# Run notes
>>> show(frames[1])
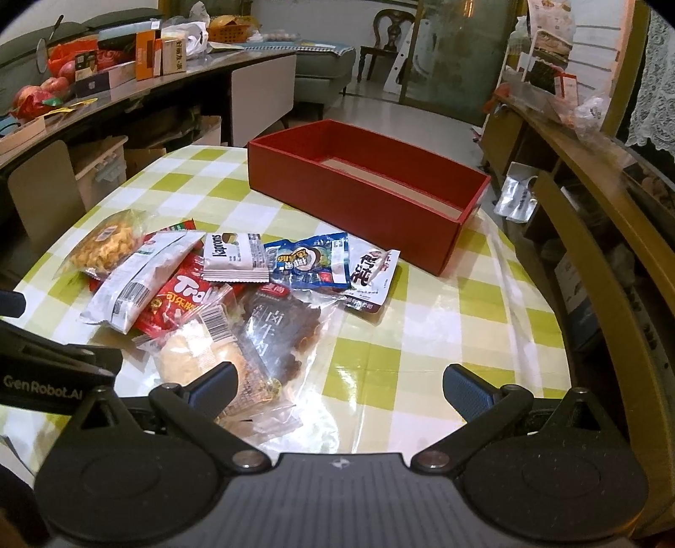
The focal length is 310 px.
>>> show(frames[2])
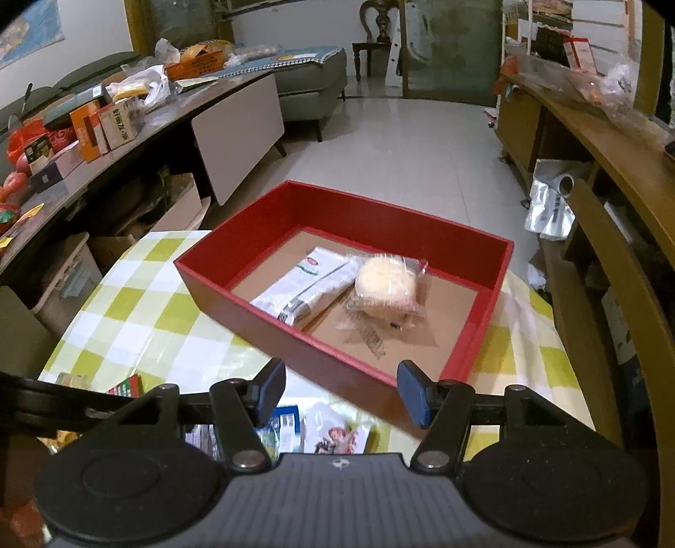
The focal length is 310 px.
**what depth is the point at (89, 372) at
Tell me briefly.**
0.280 metres.

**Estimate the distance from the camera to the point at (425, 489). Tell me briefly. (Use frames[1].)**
Depth: 0.046 metres.

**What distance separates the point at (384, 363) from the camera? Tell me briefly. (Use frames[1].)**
Somewhere near 0.248 metres.

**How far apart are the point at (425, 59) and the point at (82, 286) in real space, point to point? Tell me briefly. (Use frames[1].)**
Best guess: 2.597 metres.

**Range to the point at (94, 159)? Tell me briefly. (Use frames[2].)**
Roughly 0.468 metres from the viewpoint.

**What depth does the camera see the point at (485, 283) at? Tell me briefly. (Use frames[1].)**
0.328 metres, roughly.

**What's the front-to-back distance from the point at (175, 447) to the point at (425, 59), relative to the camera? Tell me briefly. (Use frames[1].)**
Roughly 1.831 metres.

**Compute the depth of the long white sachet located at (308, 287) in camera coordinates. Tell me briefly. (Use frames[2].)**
Around 0.306 metres.

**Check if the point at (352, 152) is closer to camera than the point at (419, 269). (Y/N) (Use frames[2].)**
N

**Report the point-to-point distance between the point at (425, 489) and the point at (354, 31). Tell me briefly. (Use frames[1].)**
I get 3.796 metres.

